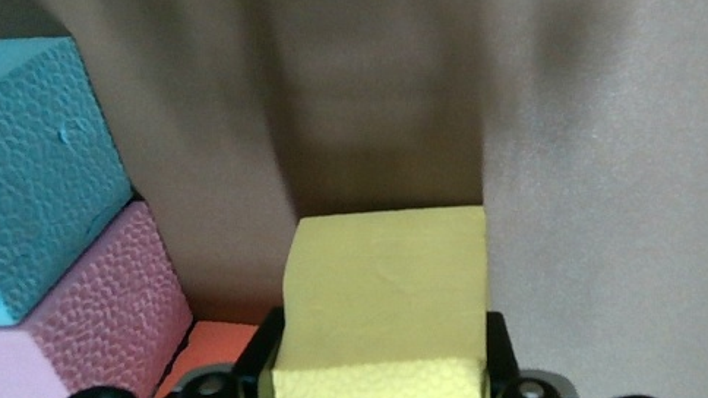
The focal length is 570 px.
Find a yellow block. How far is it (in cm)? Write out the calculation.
Pixel: (379, 370)
Edge pixels: (281, 347), (484, 347)
Apparent size = 484 − 281 = 203 px
Real size ≈ 4.7 cm
Distance from the camera = focal length × real size / apparent size = 570 × 4.7 / 203 = 13.2 cm
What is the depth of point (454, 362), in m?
0.125
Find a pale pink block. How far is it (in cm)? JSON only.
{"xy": [110, 327], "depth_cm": 17.9}
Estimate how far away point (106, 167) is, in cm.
18.3
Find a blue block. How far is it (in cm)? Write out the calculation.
Pixel: (38, 180)
Edge pixels: (39, 38), (39, 300)
Apparent size = 300 − 38 = 262 px
Real size ≈ 7.5 cm
Distance from the camera = focal length × real size / apparent size = 570 × 7.5 / 262 = 16.3 cm
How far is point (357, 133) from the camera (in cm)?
17.4
